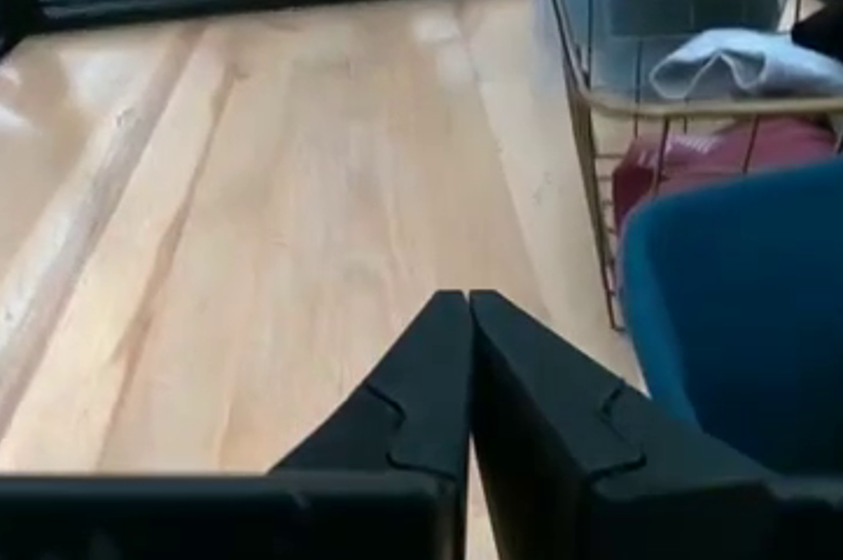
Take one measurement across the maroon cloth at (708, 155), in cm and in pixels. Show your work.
Actual span ≈ 8.5 cm
Edges: (611, 189), (808, 121)
Apparent span = √((808 − 611)² + (189 − 121)²) = 208 px
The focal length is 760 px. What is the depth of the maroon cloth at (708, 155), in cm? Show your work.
Distance from the camera = focal length × actual span ÷ apparent span = 760 × 8.5 ÷ 208 = 31.1 cm
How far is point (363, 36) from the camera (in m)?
0.669
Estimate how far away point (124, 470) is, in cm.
29.4
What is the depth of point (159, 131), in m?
0.543
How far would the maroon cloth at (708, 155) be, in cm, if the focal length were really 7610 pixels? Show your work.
Distance from the camera = focal length × actual span ÷ apparent span = 7610 × 8.5 ÷ 208 = 311.0 cm
